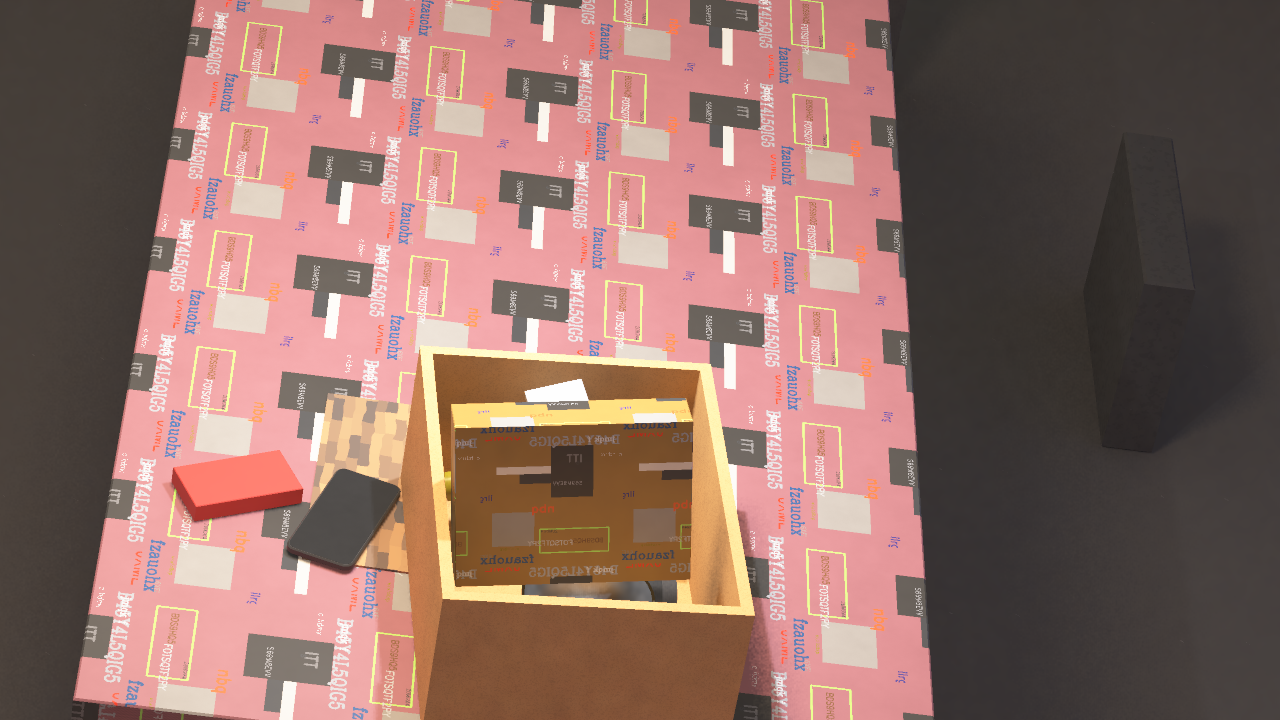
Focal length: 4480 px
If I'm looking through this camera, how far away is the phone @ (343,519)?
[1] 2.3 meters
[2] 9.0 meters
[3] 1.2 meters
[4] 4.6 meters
4
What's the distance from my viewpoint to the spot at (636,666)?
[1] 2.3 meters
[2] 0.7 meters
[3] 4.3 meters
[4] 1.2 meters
3
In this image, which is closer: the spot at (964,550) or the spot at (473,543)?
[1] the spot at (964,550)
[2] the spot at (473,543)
2
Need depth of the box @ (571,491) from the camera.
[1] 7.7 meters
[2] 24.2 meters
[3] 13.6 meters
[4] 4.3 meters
4
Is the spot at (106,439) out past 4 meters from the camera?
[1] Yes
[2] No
1
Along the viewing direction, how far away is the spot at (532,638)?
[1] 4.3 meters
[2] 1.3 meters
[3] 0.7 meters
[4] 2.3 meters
1
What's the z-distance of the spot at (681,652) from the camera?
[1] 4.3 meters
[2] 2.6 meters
1
